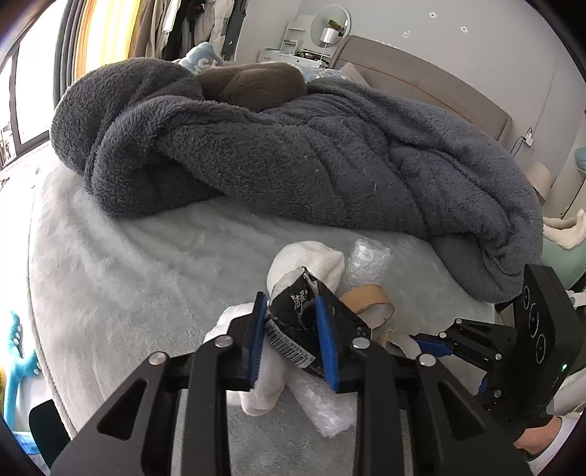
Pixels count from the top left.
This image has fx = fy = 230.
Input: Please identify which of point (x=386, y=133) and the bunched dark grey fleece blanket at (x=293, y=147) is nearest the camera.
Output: The bunched dark grey fleece blanket at (x=293, y=147) is nearer the lens.
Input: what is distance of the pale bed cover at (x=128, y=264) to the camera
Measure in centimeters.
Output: Looks like 16.3 centimeters.
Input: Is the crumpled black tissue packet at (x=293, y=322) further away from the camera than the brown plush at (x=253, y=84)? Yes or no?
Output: No
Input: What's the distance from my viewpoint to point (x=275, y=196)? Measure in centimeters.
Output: 23.6 centimeters or so.
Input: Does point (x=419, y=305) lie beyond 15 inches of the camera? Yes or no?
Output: No
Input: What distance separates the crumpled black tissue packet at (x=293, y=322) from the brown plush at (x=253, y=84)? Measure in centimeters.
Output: Looks like 34.6 centimeters.
